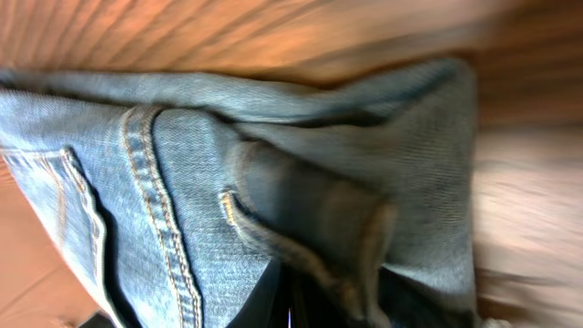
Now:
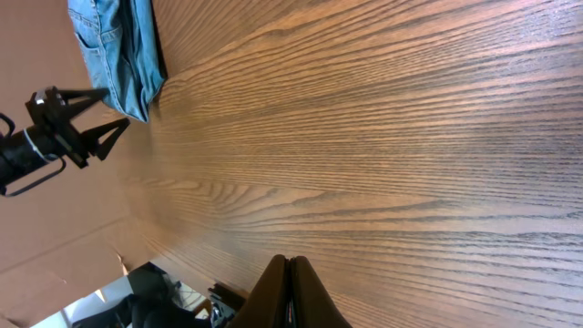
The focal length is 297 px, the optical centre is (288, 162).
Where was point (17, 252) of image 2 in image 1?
out of view
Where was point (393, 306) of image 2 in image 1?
out of view
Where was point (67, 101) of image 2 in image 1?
out of view
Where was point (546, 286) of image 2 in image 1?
out of view
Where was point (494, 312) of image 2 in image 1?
out of view
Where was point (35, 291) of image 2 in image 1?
out of view
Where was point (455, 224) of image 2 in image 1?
out of view
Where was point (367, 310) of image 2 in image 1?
out of view
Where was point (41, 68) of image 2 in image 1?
out of view
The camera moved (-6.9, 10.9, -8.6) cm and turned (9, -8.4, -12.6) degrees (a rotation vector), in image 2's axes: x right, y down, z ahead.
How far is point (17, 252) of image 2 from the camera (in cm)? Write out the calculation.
Same point in image 1: out of view, so can't triangulate
Depth ≈ 65.4 cm
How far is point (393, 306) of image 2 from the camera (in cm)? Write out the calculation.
Same point in image 1: out of view, so can't triangulate
Depth ≈ 27.3 cm
